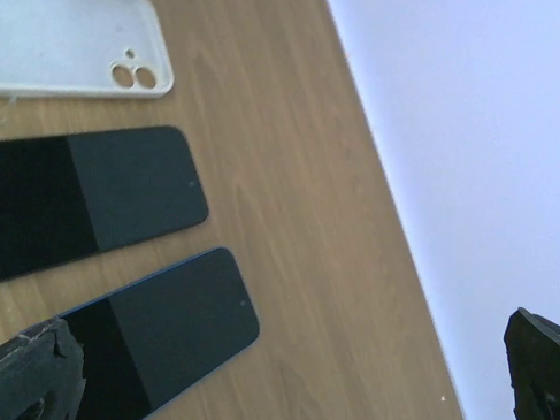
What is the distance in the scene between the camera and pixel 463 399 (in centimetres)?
52.9

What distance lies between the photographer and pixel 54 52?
0.266 metres

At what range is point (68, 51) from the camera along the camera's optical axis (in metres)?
0.273

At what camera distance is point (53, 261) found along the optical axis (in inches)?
9.31

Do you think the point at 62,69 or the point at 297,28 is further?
the point at 297,28

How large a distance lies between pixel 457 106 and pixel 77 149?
393mm

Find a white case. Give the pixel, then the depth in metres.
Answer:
(25, 25), 0.257 metres

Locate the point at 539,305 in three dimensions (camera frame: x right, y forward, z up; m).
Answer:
(0.275, 0.471, -0.101)

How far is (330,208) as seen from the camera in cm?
42.9

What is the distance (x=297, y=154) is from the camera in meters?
0.413

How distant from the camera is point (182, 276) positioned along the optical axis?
0.949 ft

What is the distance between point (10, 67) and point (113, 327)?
6.07 inches

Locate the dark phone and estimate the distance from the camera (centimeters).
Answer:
(158, 330), 26.9 centimeters

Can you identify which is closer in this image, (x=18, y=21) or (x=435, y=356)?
(x=18, y=21)

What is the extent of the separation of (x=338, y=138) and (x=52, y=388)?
0.411 meters

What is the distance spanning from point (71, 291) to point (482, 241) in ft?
1.380

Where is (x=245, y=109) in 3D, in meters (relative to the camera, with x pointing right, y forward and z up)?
(-0.029, 0.378, 0.085)

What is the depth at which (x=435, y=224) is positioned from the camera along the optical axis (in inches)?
20.84

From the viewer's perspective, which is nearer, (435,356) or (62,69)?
(62,69)
